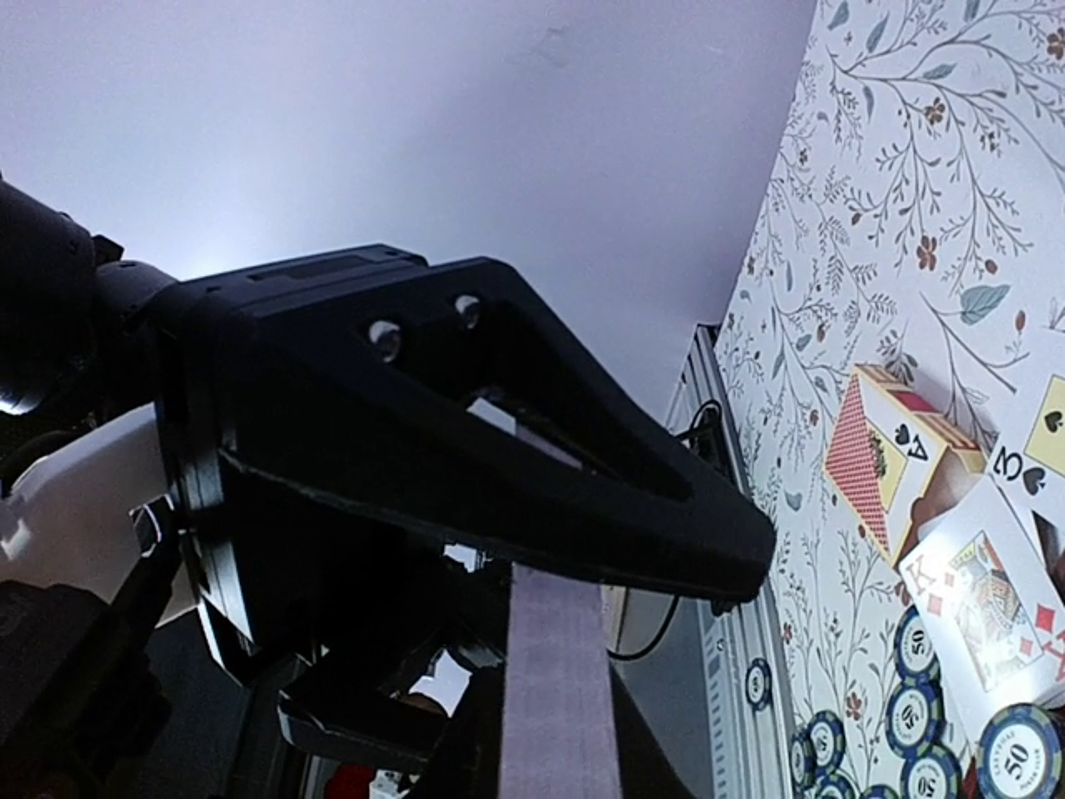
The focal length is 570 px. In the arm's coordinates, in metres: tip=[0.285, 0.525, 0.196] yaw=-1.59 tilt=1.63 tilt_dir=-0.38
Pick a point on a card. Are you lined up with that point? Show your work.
Card: pixel (1025, 465)
Spot straight below the gripper: (543, 686)
Gap right in the picture ≈ 0.046 m
Gap up in the picture ≈ 0.061 m
Picture right, in the arm's axes = (cos(yaw), sin(yaw)) = (cos(-1.59), sin(-1.59)) = (-0.019, -1.000)
Picture up, in the arm's axes = (-sin(yaw), cos(yaw)) = (1.000, -0.019)
Move = gap right * picture right + gap up * picture up = 0.046 * (-0.019, -1.000) + 0.061 * (1.000, -0.019) = (0.060, -0.047) m
New position = tip + move = (0.285, 0.525) + (0.060, -0.047) = (0.345, 0.478) m
Length of the move = sqrt(0.060^2 + (-0.047)^2) = 0.076 m
Lined up (within 0.02 m)? 0.076 >= 0.02, so no
